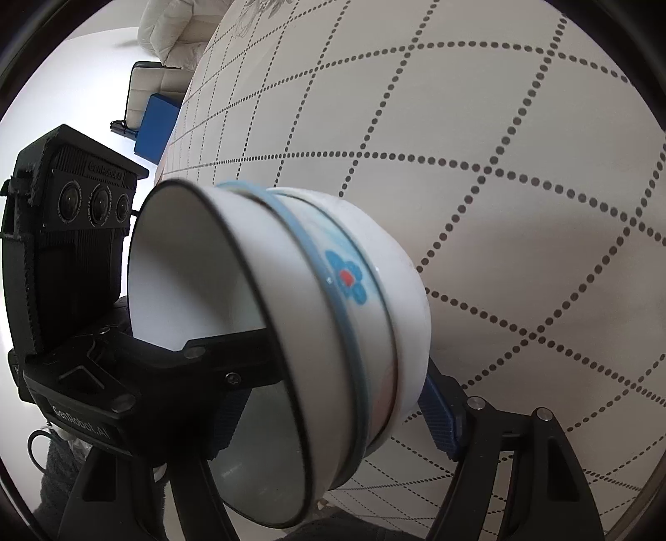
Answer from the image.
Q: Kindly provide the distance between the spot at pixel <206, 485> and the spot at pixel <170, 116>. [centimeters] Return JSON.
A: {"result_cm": 114.7}
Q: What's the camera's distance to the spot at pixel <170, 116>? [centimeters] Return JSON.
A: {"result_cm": 70.7}
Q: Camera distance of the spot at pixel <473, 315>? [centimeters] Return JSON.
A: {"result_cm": 9.7}
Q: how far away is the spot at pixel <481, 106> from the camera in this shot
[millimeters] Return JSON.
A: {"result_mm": 68}
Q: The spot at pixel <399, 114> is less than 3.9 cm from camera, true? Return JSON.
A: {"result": false}
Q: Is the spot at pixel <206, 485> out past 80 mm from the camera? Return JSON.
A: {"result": false}
